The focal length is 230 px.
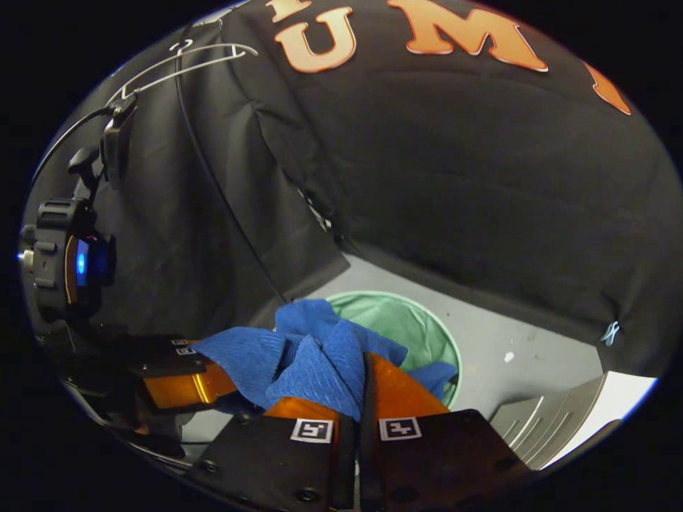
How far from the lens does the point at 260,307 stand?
1010 mm

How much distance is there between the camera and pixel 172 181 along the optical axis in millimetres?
618

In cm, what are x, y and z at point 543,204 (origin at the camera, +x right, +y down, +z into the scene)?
(56.6, -17.3, 43.5)

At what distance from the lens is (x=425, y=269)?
892 millimetres

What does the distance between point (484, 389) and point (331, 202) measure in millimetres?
1065

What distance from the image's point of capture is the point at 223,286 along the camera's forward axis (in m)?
0.91

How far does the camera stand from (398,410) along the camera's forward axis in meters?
0.07

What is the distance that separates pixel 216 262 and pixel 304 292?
1.340 feet

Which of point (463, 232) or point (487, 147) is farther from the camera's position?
point (463, 232)

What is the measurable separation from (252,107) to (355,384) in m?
1.07

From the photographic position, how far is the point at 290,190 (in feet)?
2.81

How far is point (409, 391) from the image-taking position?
0.09m

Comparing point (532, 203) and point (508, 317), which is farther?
point (508, 317)

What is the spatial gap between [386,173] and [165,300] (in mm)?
1070

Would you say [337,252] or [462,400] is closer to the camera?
[462,400]

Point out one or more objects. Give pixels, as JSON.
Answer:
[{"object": "pale ribbed panel", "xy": [550, 419]}, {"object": "hamper", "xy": [408, 320]}, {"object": "blue garment", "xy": [315, 356]}, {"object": "bare white hanger", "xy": [180, 60]}]

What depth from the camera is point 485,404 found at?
0.55 m

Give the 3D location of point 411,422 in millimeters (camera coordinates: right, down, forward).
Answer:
(25, 69, 59)
